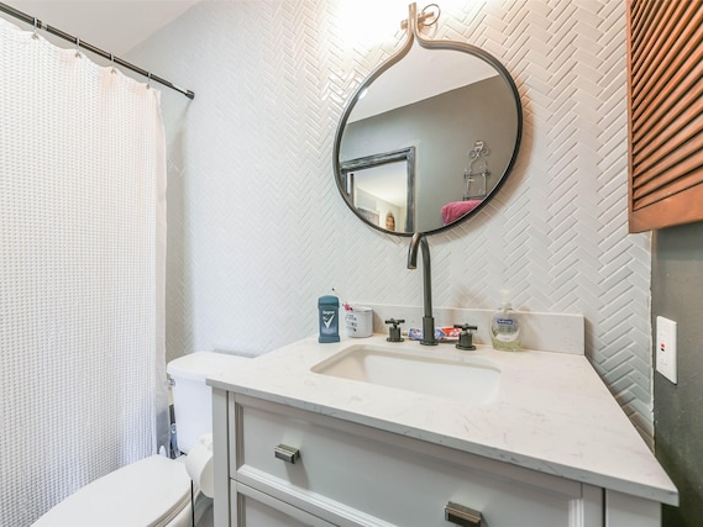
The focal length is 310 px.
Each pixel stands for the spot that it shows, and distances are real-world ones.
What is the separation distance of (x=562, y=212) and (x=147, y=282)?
1.56 m

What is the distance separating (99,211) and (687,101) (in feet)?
5.49

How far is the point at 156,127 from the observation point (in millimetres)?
1408

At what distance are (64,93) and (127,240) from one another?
1.87 ft

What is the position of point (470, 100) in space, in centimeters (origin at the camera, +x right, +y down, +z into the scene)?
(35, -49, 94)

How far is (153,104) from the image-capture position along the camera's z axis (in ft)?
4.59

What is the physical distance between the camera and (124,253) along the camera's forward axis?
1267 mm

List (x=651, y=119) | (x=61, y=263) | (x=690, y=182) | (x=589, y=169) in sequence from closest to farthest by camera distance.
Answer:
(x=690, y=182) → (x=651, y=119) → (x=589, y=169) → (x=61, y=263)

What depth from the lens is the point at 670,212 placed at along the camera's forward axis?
541 mm

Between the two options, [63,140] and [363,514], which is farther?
[63,140]

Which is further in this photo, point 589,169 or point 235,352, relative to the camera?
point 235,352

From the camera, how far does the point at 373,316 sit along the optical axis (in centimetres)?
107

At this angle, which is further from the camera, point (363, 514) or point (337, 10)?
point (337, 10)

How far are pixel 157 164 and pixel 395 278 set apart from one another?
1211 mm

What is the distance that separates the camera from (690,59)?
47cm

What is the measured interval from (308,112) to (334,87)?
0.14 meters

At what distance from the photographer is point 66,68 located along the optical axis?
1.13 metres

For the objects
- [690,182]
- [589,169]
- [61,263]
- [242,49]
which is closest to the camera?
[690,182]

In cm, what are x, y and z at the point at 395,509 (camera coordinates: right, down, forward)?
(7, 40, 51)

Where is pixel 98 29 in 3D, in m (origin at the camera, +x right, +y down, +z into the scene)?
(-1.38, -1.27, 1.64)

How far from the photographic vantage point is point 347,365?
88 cm

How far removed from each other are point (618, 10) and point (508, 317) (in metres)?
0.82

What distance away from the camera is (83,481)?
113cm
